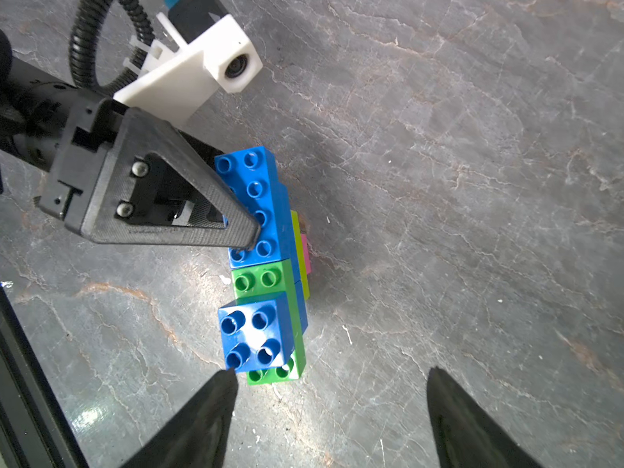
Would you say the blue square brick at pixel [254, 319] is left or right of the gripper? Answer: left
How far does the hand need to go straight ahead to be even with the blue square brick at pixel [254, 319]? In centimetres, please. Answer: 3.8cm
